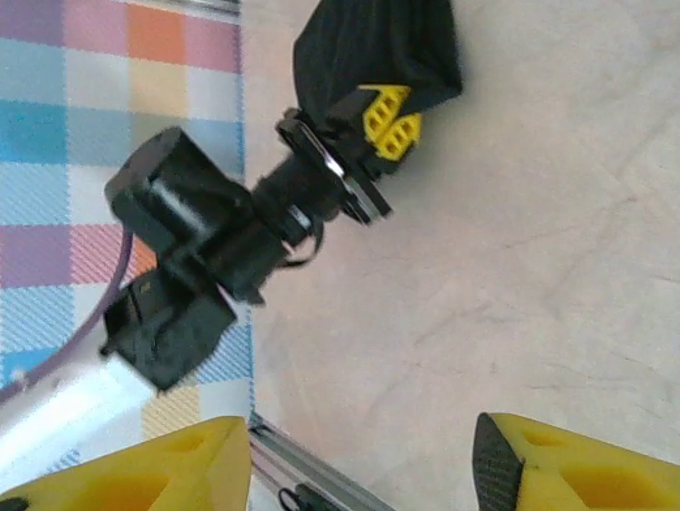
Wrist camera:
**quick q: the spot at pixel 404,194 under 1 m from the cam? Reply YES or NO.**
YES

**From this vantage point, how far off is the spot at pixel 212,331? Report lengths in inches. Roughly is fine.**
14 in

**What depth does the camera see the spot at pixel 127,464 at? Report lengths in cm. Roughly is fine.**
7 cm

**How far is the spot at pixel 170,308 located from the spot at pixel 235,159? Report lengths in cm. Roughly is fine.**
58 cm

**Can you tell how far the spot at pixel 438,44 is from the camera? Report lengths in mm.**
383 mm

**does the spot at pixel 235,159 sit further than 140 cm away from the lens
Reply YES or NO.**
NO

